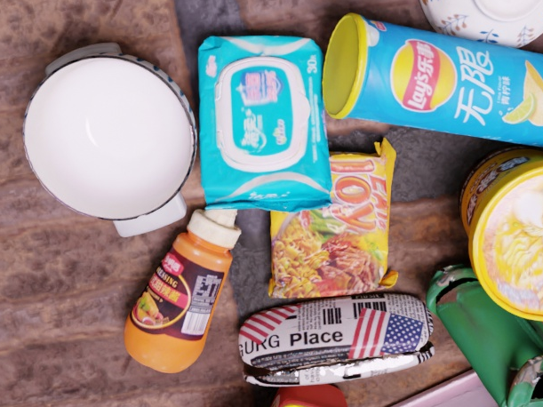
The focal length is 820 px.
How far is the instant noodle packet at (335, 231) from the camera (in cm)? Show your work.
Edges: (333, 152), (333, 296)
Physical size parallel to the image plane ≈ 11.5 cm
Apparent size = 296 - 152 = 144 px
Depth = focal length × physical size / apparent size = 820 × 11.5 / 144 = 65.5 cm
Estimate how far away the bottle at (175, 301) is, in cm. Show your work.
Edges: (206, 209), (154, 370)
Physical size parallel to the image plane ≈ 13.6 cm
Apparent size = √((206 - 154)² + (370 - 209)²) = 169 px
Depth = focal length × physical size / apparent size = 820 × 13.6 / 169 = 66.0 cm
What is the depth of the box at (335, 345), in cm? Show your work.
Edges: (239, 351), (433, 327)
Physical size parallel to the image plane ≈ 16.2 cm
Apparent size = √((433 - 239)² + (351 - 327)²) = 195 px
Depth = focal length × physical size / apparent size = 820 × 16.2 / 195 = 68.1 cm
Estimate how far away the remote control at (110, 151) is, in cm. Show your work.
Edges: (117, 45), (117, 232)
Physical size parallel to the image plane ≈ 14.5 cm
Apparent size = 232 - 45 = 187 px
Depth = focal length × physical size / apparent size = 820 × 14.5 / 187 = 63.6 cm
